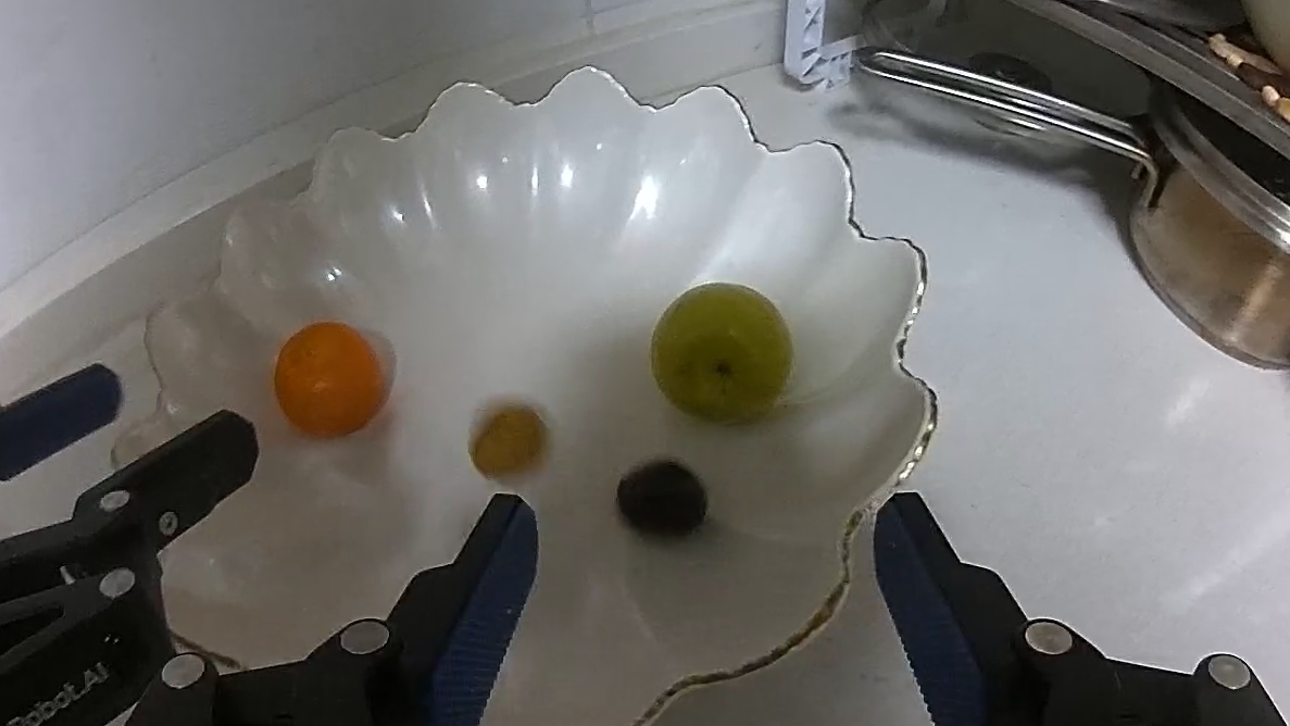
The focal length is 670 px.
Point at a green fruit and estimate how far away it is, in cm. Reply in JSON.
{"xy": [721, 351], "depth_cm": 21.3}
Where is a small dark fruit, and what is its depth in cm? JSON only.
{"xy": [661, 496], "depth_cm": 19.9}
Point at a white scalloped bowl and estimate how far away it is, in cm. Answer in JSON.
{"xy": [523, 186], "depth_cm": 29.4}
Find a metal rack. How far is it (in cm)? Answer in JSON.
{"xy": [1176, 62], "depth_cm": 21.0}
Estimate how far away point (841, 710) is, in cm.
17.8
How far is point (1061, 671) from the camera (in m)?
0.065
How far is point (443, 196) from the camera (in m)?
0.288
